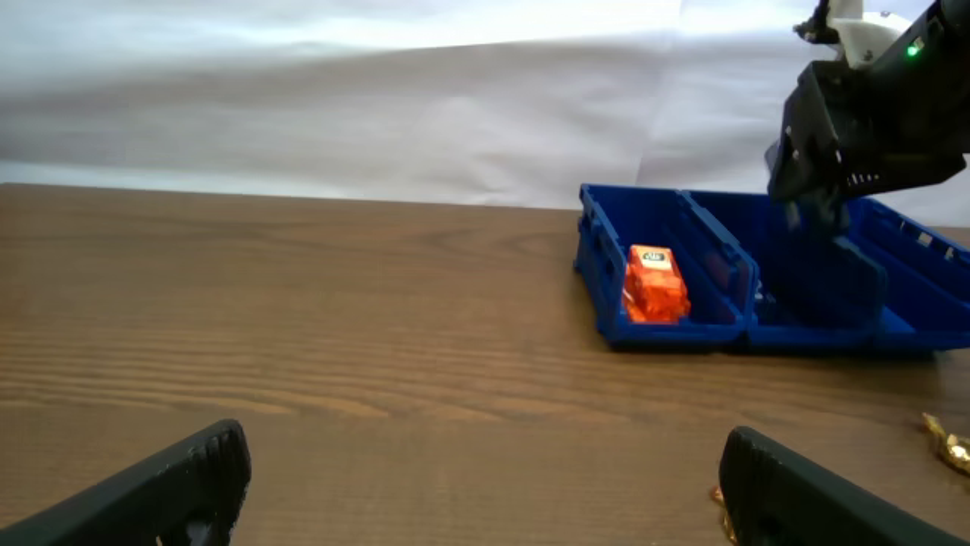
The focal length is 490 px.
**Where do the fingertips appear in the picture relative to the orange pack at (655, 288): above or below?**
below

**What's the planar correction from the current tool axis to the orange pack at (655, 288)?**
5.0 inches right, 4.4 inches down

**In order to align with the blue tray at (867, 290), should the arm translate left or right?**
right

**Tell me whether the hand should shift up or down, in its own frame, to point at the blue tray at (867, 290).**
down

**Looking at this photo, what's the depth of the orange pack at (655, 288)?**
15.5 inches

